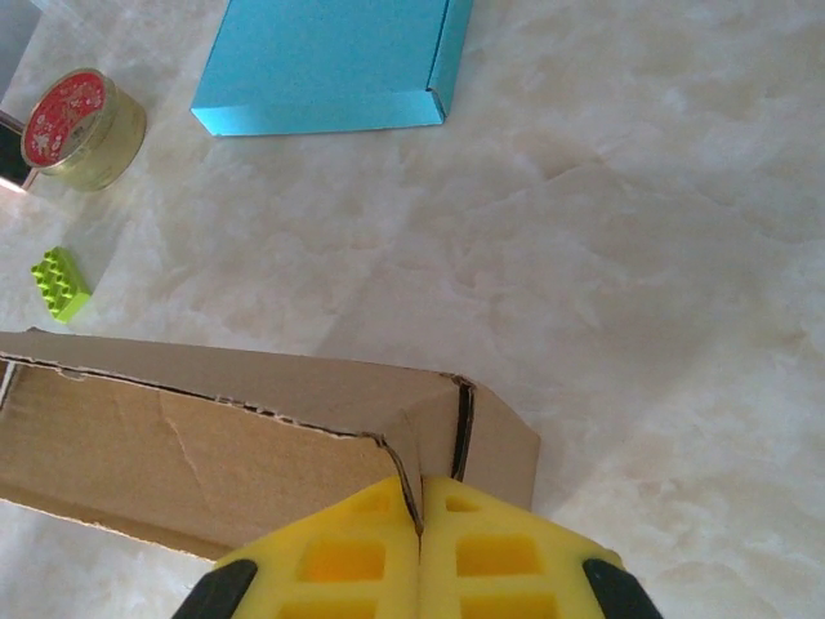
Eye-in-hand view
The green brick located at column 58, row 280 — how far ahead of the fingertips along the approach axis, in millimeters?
about 305 mm
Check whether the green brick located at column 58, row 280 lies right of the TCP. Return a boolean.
false
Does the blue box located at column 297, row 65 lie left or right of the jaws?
left
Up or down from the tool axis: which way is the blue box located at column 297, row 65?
up
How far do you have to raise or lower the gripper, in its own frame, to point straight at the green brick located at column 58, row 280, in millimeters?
down: 77 mm
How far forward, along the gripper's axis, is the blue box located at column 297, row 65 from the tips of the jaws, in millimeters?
about 320 mm
